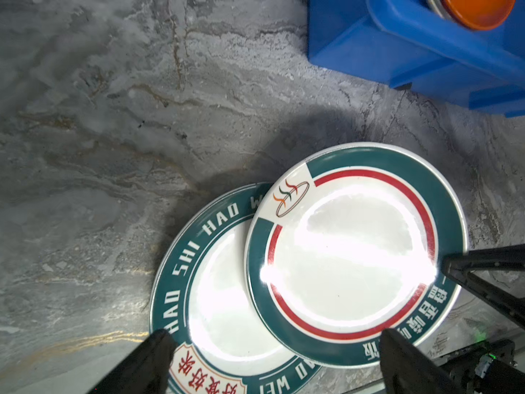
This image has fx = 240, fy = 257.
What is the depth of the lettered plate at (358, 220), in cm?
19.2
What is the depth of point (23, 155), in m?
0.145
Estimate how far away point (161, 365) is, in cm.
9.4
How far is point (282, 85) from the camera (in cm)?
21.5
